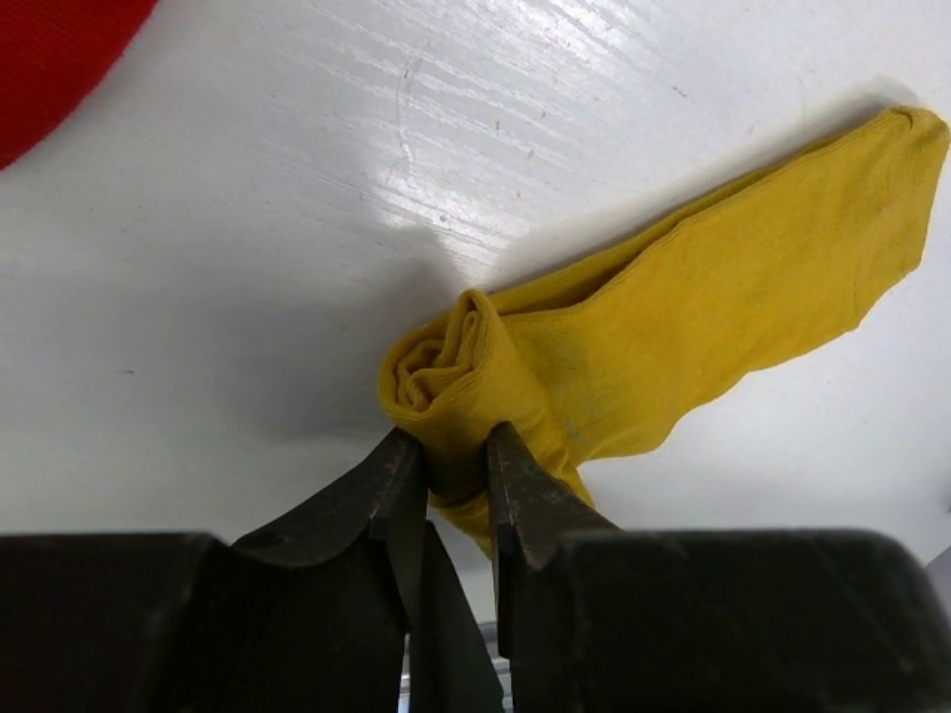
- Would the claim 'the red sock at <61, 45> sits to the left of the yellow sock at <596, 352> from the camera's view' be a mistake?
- No.
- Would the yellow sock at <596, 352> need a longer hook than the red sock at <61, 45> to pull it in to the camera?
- Yes.
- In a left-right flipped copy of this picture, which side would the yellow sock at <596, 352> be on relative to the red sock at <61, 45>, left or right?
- Left.
